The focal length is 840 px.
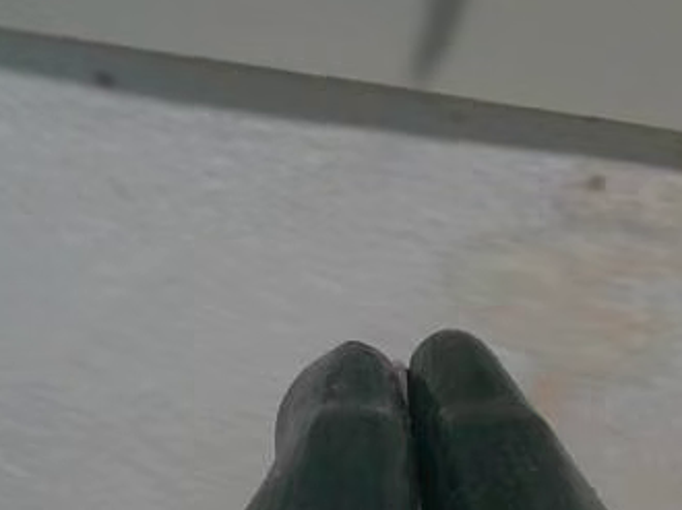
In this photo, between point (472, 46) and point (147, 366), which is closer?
point (472, 46)

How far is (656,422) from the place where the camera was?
0.658 feet

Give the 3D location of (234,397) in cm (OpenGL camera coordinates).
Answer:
(-2.8, -3.7, -21.6)

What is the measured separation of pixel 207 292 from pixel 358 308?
0.121 ft

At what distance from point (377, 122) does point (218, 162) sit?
3.7 cm

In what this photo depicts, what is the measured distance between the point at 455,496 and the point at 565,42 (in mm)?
117

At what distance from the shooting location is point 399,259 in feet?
0.629

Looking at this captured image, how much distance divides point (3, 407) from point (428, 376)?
0.180 m

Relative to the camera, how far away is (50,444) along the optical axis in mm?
234

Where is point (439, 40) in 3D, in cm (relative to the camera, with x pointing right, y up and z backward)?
(1.9, 4.1, -16.6)

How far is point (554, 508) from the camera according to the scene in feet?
0.210

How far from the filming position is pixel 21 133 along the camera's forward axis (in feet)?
0.629

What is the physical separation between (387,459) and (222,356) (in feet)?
0.478

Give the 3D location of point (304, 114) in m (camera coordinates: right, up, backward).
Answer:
(-0.008, 0.029, -0.179)

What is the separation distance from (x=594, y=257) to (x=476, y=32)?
56 millimetres

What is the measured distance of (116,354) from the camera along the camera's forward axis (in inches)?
8.50

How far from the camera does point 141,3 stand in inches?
6.75

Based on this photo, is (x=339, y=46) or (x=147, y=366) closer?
(x=339, y=46)

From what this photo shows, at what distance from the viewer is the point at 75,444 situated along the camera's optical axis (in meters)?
0.232

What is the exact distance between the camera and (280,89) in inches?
6.97
